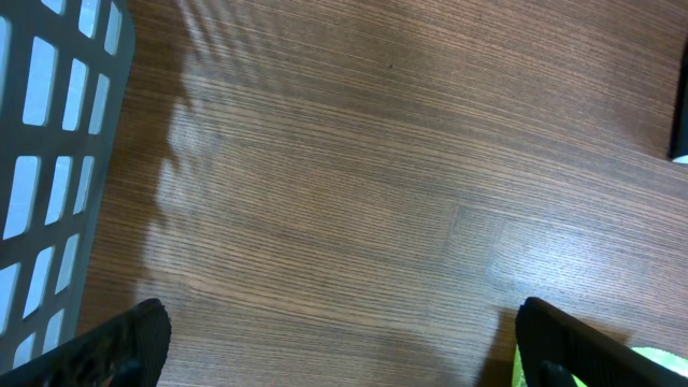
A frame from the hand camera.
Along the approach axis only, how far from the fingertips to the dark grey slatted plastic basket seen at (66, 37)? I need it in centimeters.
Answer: 7.1 cm
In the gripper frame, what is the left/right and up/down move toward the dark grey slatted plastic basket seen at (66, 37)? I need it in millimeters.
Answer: left by 104 mm; up by 68 mm
